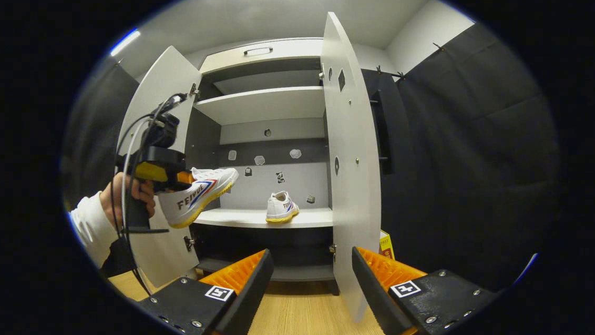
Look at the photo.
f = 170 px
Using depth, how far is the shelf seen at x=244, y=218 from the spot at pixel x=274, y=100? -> 46.0 cm or so.
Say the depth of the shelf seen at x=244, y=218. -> 48.8 cm, roughly.
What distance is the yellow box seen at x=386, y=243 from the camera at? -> About 39.5 cm.
